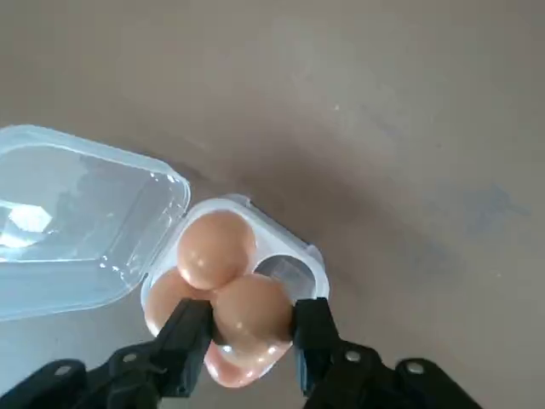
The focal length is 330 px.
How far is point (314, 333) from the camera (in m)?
0.111
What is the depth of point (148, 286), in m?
0.214
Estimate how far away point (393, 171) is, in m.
0.215
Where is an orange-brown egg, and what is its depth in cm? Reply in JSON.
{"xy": [252, 306], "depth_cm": 12.7}
